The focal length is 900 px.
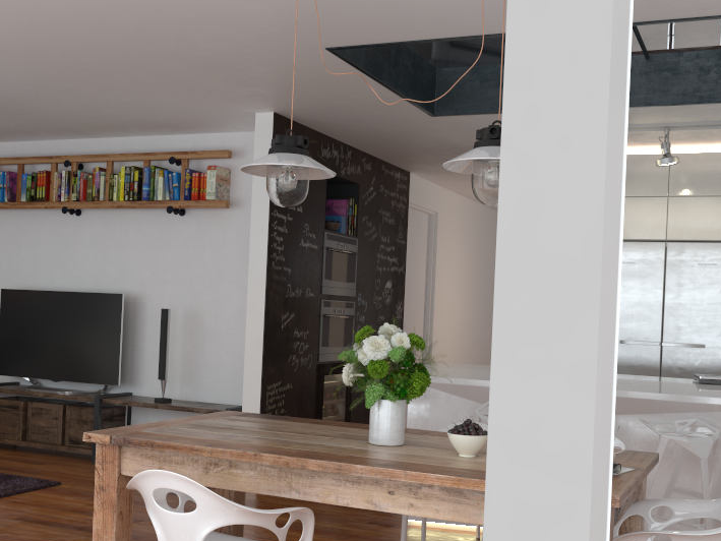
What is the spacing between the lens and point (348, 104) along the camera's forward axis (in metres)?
5.68

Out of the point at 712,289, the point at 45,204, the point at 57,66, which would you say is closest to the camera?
the point at 57,66

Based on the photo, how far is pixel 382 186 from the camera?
768 cm

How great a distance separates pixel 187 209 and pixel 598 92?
638cm

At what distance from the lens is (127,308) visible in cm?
710

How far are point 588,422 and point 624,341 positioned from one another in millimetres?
5992

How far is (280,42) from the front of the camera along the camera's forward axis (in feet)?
14.6

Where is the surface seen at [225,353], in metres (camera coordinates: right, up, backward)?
(-1.00, -0.62, -6.70)

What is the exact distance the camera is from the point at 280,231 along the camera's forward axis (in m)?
6.11

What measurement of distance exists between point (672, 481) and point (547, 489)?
4.14 metres

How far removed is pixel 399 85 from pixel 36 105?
101 inches

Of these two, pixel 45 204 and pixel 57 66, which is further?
pixel 45 204

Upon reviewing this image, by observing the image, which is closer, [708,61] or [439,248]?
[708,61]

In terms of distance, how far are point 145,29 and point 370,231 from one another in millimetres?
3397

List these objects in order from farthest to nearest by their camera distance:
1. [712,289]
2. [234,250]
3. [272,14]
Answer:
[234,250]
[712,289]
[272,14]

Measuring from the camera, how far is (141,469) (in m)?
3.21

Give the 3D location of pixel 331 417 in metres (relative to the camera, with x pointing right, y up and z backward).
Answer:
(-0.23, -1.12, -6.86)

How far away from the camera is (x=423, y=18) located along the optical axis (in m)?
3.99

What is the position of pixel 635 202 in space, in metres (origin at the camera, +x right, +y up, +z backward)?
(1.98, 0.49, -6.48)

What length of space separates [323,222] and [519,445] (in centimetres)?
601

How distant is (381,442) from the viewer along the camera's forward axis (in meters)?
3.22

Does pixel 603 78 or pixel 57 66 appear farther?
pixel 57 66

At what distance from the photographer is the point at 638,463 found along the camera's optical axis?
3.08 metres
